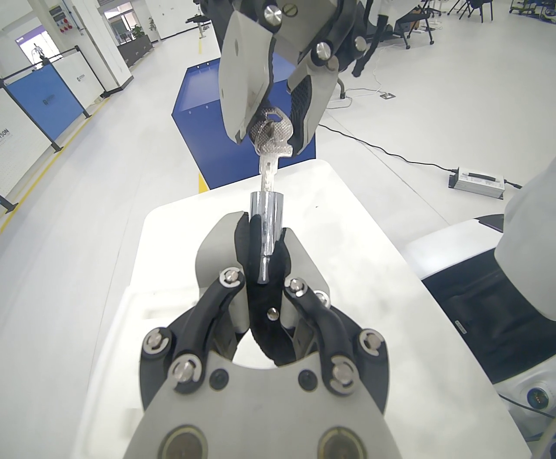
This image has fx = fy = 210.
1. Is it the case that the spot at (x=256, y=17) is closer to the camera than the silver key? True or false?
true
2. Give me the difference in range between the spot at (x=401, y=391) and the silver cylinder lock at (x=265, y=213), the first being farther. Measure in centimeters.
16.4
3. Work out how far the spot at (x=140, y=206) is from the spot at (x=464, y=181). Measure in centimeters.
232.4
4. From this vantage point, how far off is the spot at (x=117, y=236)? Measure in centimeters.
155.6
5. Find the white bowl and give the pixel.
no white bowl visible
